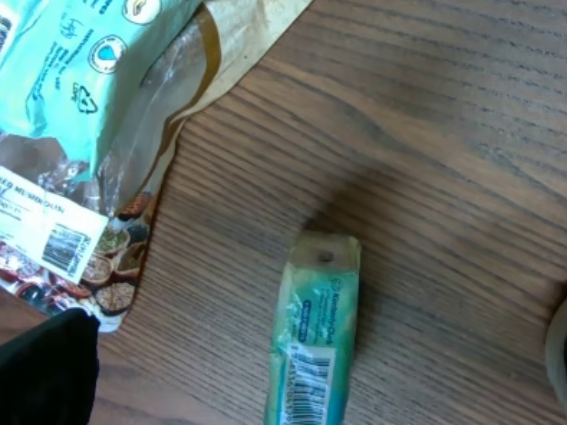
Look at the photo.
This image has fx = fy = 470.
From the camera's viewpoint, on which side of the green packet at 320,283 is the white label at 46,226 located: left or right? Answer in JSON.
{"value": "left"}
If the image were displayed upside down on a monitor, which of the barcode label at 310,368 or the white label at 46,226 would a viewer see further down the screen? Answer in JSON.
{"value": "the white label"}
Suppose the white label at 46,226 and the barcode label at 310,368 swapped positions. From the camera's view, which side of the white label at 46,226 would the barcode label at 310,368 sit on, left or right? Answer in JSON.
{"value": "left"}
